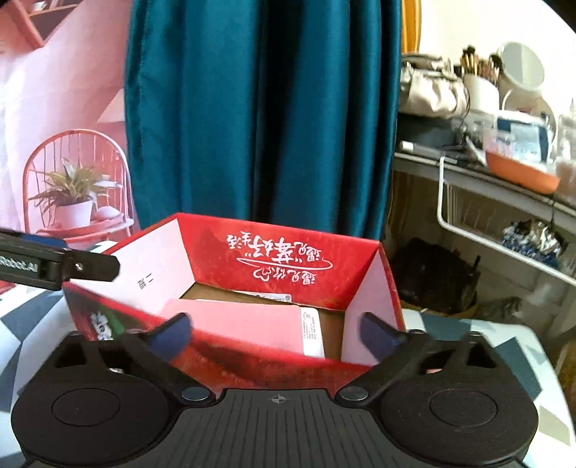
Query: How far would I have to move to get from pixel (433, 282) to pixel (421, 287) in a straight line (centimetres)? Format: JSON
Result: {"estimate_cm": 5}
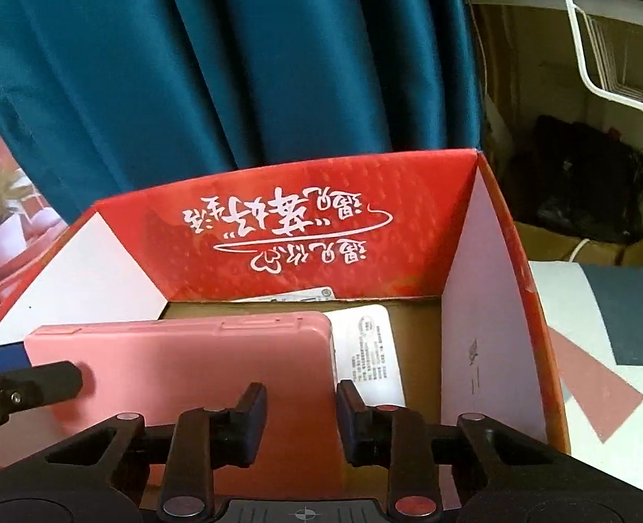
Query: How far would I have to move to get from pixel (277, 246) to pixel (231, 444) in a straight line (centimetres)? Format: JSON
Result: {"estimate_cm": 20}
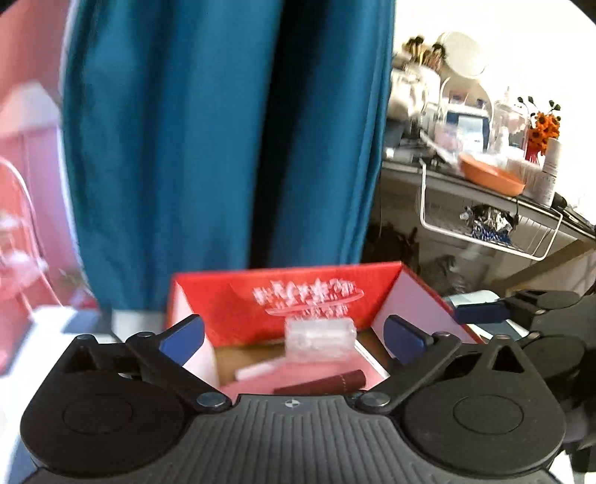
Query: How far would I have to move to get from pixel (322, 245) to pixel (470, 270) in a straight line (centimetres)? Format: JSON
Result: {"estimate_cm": 96}
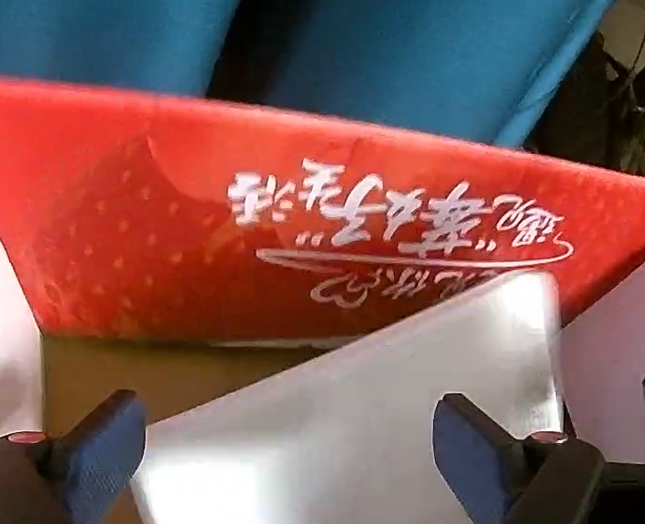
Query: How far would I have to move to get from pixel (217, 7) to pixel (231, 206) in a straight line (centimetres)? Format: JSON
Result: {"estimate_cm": 10}
